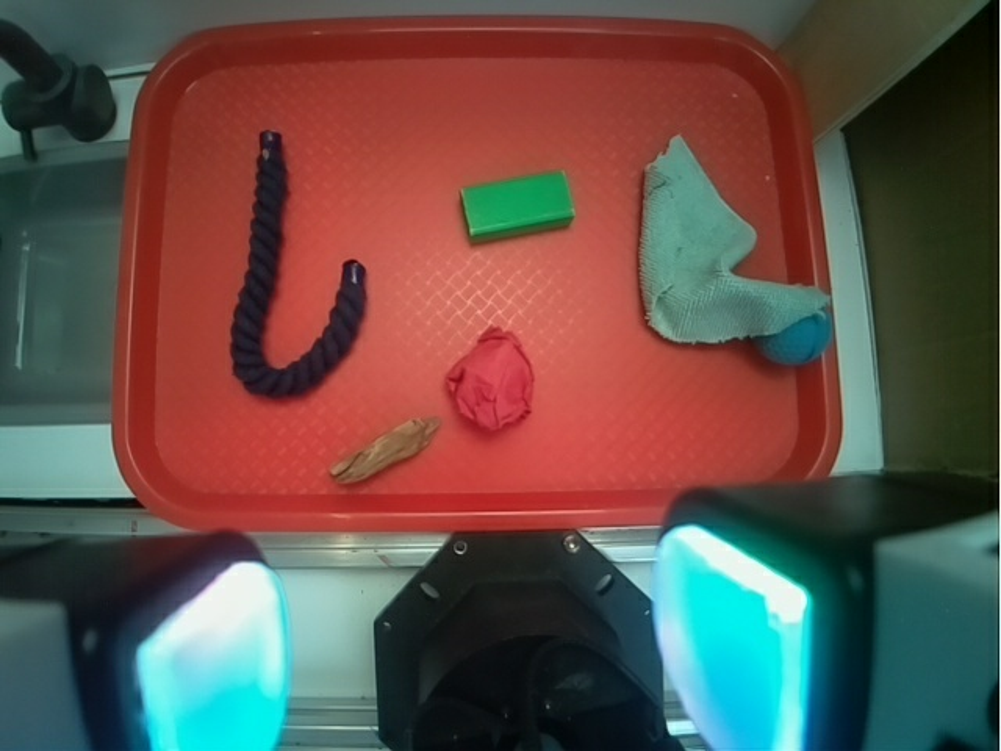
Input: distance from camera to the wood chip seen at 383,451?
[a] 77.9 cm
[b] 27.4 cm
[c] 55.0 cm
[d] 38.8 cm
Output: [b]
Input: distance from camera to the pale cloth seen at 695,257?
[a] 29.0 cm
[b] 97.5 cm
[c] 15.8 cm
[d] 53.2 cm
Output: [a]
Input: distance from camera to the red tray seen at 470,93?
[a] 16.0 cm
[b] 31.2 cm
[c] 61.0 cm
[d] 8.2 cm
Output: [b]
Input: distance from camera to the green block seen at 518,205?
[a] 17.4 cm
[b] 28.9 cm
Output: [b]
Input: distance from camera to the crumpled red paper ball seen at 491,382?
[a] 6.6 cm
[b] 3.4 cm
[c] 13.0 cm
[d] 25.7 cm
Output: [d]
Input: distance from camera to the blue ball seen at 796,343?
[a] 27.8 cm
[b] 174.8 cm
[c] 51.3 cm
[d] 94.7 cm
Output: [a]
